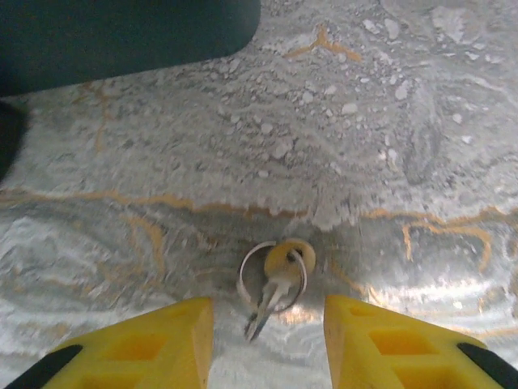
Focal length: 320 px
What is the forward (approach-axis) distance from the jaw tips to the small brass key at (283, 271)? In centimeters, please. 1.3 cm along the approach axis.
